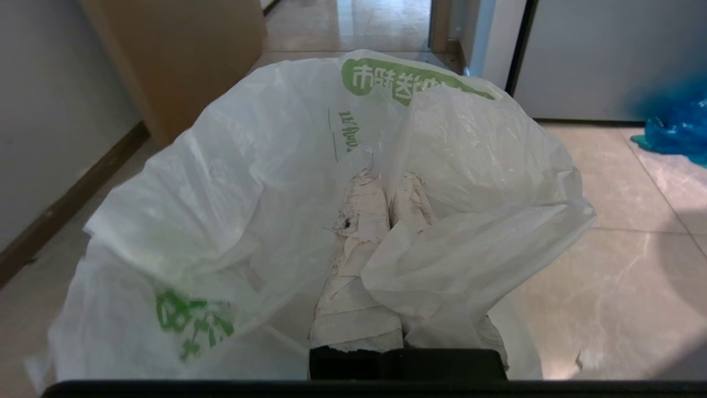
Which sits further from the lens, point x=574, y=257 or point x=354, y=139?
point x=574, y=257
Which sits further from the lens, point x=260, y=155 or point x=51, y=282?
point x=51, y=282
Which sits further from the lens, point x=545, y=41 or point x=560, y=356?
point x=545, y=41
Along the viewing direction, how far away is point x=486, y=55? Give it in cm.
roughly 126.4 centimetres
Work out how far point x=560, y=356 is from point x=574, y=257. Give it in cm.
roughly 28.6 centimetres
How far is point x=486, y=55 away from point x=354, y=139? Give it in cm.
roughly 125.1 centimetres
Length of the straight line joining point x=260, y=155 and point x=51, y=282? Give it in cm.
roughly 108.2 centimetres
